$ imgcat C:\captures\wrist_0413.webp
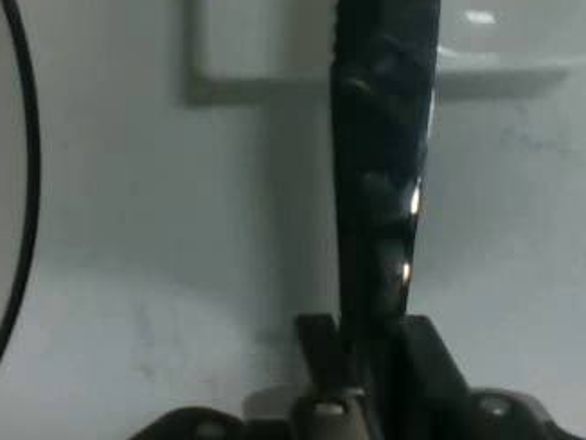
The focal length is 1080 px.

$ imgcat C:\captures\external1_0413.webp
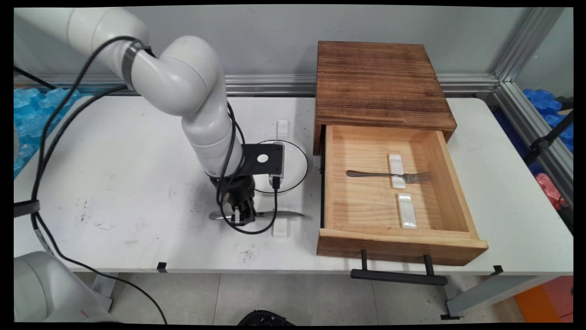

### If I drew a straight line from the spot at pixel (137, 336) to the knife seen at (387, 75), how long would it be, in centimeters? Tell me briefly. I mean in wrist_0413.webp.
Looks like 8.0 cm.

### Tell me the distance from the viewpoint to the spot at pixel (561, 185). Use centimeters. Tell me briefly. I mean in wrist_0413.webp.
The spot at pixel (561, 185) sits about 22.1 cm away.

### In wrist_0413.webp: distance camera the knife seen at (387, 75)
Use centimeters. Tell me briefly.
Maybe 17.5 cm.

